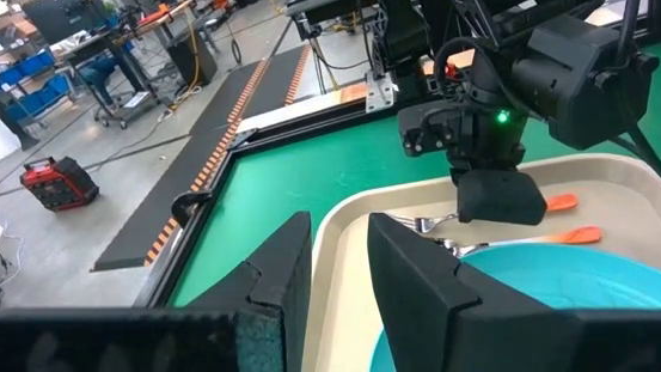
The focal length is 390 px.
For alignment with the tray at 630,203, what lateral step should the arm take in inches? Use a full sentence. -> The left/right gap between the gripper fingers and the tray at 630,203 measures 13.2 inches to the right.
Looking at this photo, what's the depth of the plate at 571,276 in inches? Use a full sentence. -> The camera is separated from the plate at 571,276 by 13.6 inches.
How far ahead along the tool axis is the fork at 563,202 from the TCP in inches? Use a full sentence. -> Along where the gripper points, the separation between its tips and the fork at 563,202 is 11.7 inches.
Which direction and how far sideways to align the fingertips with the fork at 563,202 in inches? Use a full sentence. -> Measured left/right from the fingertips, the fork at 563,202 sits 11.1 inches to the right.
What forward distance along the approach axis separates the fingertips from the tray at 630,203 in inches? Use a full sentence. -> Ignoring sideways offset, the tray at 630,203 is ahead of the fingertips along the gripper's pointing direction by 10.7 inches.
Checking alignment with the plate at 571,276: does the arm go left or right? Use a full sentence. -> To reach the plate at 571,276, the hand has to go right.
